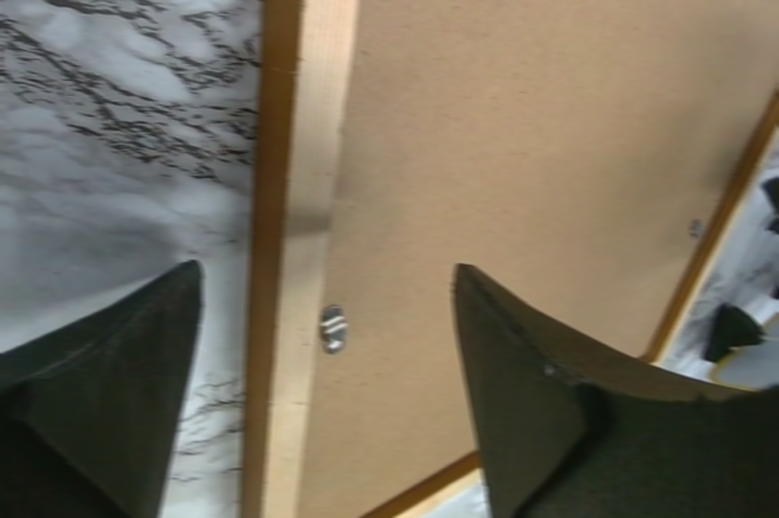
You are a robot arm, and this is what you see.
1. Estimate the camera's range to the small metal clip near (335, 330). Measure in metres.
0.194
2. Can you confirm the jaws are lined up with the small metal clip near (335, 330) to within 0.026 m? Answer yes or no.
no
